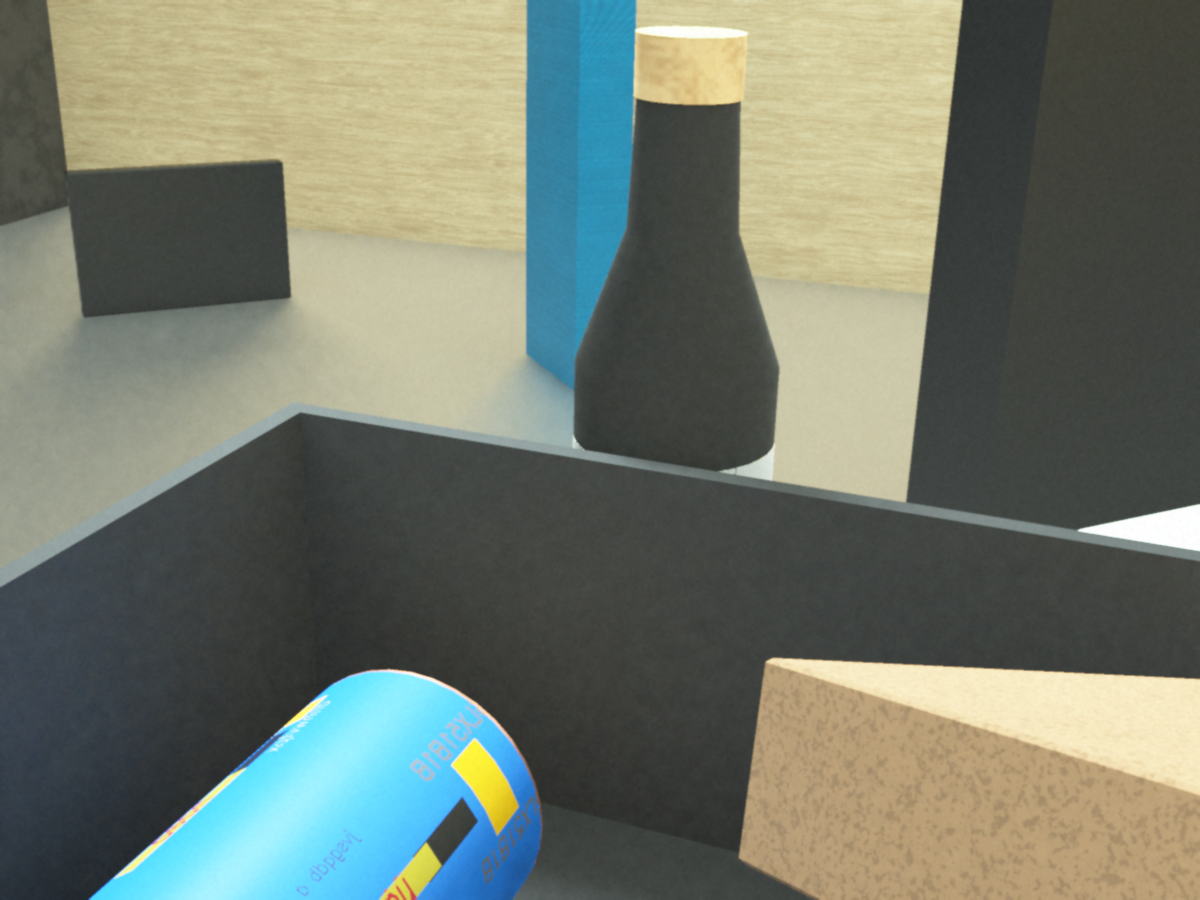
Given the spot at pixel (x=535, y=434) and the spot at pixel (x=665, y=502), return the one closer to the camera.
spot at pixel (x=665, y=502)
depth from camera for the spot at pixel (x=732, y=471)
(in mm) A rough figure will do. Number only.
395
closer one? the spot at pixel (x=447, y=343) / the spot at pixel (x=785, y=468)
spot at pixel (x=785, y=468)
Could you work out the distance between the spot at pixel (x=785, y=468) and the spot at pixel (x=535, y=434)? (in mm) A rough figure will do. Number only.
479
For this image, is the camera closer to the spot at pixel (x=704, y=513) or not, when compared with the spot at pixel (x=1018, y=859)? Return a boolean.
false
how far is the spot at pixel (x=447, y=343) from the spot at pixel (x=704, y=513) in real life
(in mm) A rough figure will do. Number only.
2825
